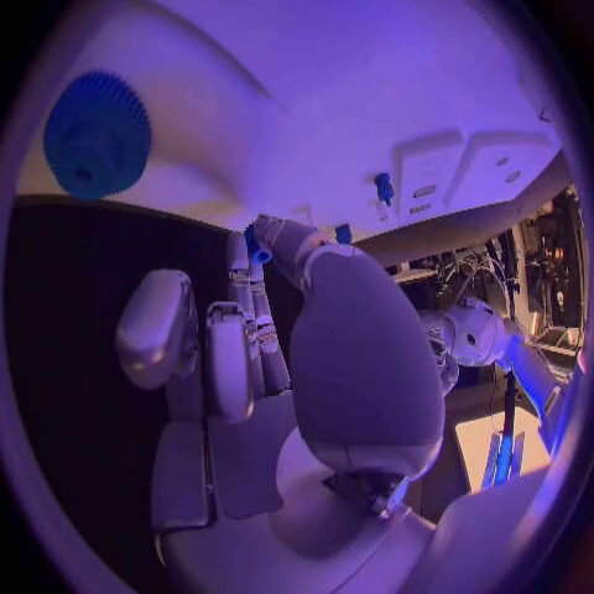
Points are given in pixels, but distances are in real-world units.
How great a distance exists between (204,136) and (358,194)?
0.428ft

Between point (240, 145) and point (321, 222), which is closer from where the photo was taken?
point (240, 145)

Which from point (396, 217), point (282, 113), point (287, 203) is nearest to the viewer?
point (282, 113)

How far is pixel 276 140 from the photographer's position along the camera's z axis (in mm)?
77

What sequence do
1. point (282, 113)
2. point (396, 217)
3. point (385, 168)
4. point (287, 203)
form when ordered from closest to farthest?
point (282, 113) → point (385, 168) → point (287, 203) → point (396, 217)

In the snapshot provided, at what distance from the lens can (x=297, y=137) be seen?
0.253 feet

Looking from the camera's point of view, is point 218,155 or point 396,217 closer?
point 218,155

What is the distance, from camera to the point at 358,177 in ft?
0.379

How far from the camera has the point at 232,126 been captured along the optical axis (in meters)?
0.062

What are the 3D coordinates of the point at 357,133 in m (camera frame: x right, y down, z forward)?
(0.037, -0.076, 0.075)

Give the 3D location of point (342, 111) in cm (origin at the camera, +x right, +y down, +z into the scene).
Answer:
(2.5, -7.4, 6.2)

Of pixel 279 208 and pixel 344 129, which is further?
pixel 279 208

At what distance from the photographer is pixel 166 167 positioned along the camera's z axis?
6.9 cm

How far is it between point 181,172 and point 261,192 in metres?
0.060

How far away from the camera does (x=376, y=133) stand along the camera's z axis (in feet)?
0.242

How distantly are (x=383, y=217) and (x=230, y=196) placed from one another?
0.145 m

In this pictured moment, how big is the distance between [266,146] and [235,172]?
0.026 m

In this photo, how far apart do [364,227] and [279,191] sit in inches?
5.67

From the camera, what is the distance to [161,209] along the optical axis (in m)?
0.099

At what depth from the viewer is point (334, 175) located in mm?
112

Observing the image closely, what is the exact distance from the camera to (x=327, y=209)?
0.160 metres

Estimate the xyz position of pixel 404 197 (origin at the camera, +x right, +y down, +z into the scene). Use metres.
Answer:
(0.109, -0.077, 0.131)

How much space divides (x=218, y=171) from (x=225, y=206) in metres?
0.036
